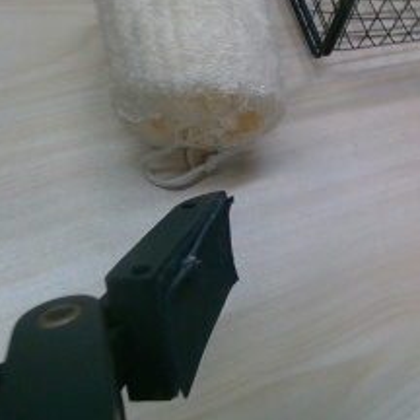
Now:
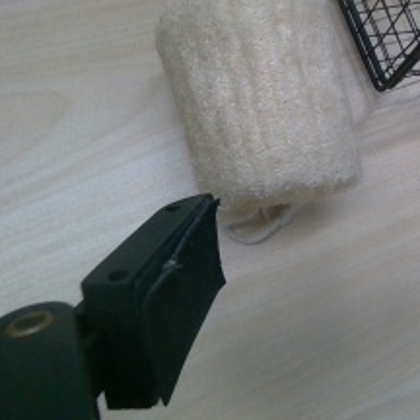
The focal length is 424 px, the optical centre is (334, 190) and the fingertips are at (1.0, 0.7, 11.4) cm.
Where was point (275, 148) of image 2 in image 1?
[188, 47]
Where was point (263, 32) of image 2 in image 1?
out of view
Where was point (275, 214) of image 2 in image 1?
[200, 161]
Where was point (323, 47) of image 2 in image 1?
out of view
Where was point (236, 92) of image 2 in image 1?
out of view
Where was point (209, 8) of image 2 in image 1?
out of view
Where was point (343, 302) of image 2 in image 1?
[268, 258]
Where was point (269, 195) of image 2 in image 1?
[179, 95]
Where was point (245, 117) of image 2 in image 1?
[161, 17]
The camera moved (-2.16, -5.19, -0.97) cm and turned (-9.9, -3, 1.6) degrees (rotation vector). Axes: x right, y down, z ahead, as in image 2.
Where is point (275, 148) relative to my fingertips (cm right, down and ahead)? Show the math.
Same point in image 1: (188, 47)
Lens distortion: small
Corrected for the turn = (188, 47) rotated by (9.9, 3, -1.6) degrees = (197, -33)
Disparity in y = -33 − 148 = -181 px
Pixels from centre = -33 − 190 = -223 px
Depth = (focal length × move down − pixels from centre × move ahead) ÷ disparity = (424 × (-5.19) − (-223) × (-0.97)) ÷ (-181) = (-2200.56 − 216.31) ÷ (-181) = -2416.87 ÷ (-181) = 13.4 cm
Right of the camera = (x − centre x) × depth ÷ focal length = (275 − 334) × 13.4 ÷ 424 = -1.9 cm
Down from the camera = (y − centre y) × depth ÷ focal length = (148 − 190) × 13.4 ÷ 424 = -1.3 cm
From the fingertips = (right, down, depth) − fingertips = (-1.9, -1.3, 13.4) − (1.0, 0.7, 11.4) = (-2.9, -2.0, 2.0) cm
If I closed now, would that point be between the fingertips? no
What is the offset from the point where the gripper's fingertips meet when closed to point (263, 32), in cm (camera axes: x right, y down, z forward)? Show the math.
Same point in image 1: out of view, so can't triangulate
Estimated depth ≈ 13.4 cm
Right of the camera = (x − centre x) × depth ÷ focal length = (263 − 334) × 13.4 ÷ 424 = -2.2 cm
Down from the camera = (y − centre y) × depth ÷ focal length = (32 − 190) × 13.4 ÷ 424 = -5.0 cm
From the fingertips = (right, down, depth) − fingertips = (-2.2, -5.0, 13.4) − (1.0, 0.7, 11.4) = (-3.2, -5.7, 2.0) cm
If I closed now, would that point be between the fingertips? no
